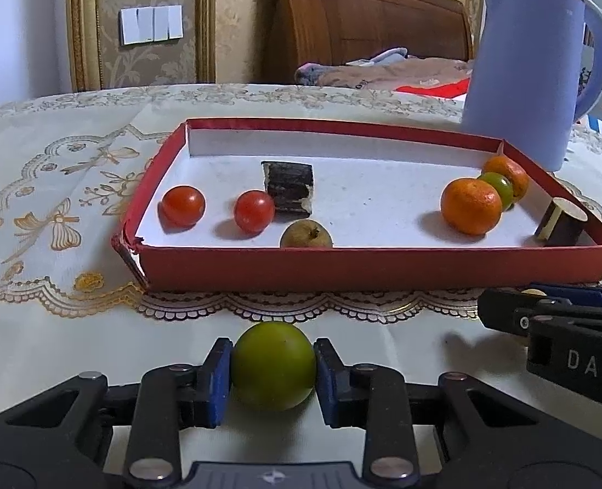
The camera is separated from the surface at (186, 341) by 18.3 centimetres.
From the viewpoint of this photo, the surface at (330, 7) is 125.9 centimetres away.
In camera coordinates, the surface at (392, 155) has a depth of 37.8 centimetres.
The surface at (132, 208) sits 21.5 centimetres from the camera.
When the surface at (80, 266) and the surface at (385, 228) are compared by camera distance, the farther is the surface at (385, 228).
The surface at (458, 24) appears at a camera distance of 216.9 centimetres.
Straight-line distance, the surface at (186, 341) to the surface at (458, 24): 265.1 centimetres.
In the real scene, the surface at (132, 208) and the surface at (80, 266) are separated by 5.0 centimetres, point to point.
